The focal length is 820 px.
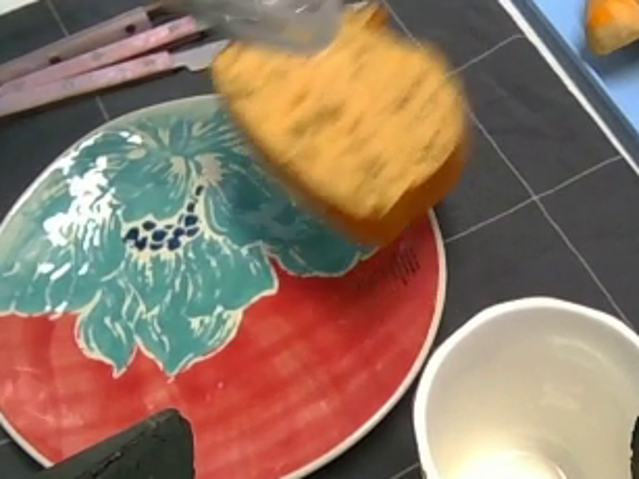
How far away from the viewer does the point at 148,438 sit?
130mm

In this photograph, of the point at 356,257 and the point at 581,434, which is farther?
the point at 356,257

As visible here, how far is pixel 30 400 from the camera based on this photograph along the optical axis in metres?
0.376

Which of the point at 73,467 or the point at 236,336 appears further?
the point at 236,336

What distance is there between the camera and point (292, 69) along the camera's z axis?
1.195 ft

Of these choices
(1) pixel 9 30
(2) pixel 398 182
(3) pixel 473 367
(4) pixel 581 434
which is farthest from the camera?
(1) pixel 9 30

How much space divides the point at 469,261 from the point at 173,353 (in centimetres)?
14.8

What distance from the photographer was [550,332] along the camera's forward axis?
27.0 cm

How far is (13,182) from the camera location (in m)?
0.470

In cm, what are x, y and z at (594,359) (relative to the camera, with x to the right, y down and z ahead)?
(9.4, 4.1, 26.9)

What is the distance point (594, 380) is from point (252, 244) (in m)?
0.197

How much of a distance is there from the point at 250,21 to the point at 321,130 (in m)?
0.050

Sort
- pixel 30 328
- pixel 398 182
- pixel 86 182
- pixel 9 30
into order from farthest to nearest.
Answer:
pixel 9 30, pixel 86 182, pixel 30 328, pixel 398 182

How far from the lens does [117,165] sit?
1.451 ft

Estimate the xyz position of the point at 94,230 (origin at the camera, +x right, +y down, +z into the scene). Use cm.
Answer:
(-11.0, -0.3, 42.9)

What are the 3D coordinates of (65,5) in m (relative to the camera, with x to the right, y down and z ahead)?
(-0.149, -0.138, 0.534)

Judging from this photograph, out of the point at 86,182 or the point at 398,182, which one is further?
the point at 86,182

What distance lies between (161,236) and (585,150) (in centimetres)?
22.4

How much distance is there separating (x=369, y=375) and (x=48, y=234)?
0.580 ft

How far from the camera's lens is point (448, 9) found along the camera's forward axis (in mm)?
495

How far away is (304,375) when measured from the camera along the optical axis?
0.372 meters

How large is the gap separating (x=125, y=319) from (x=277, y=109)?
0.127m

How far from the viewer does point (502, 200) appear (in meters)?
0.419
